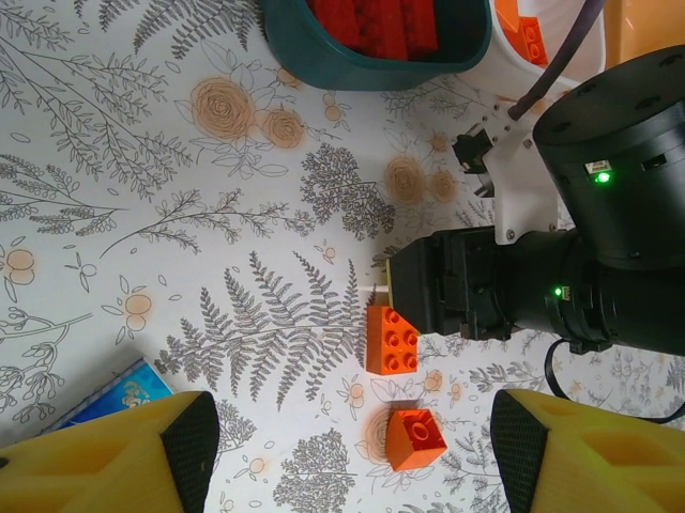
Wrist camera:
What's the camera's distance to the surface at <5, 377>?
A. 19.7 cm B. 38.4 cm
A
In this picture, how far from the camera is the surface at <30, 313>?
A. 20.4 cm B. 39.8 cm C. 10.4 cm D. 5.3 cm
A
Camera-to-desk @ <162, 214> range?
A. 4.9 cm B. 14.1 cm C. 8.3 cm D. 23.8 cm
D
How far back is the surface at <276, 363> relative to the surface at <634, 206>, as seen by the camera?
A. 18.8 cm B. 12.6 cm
B
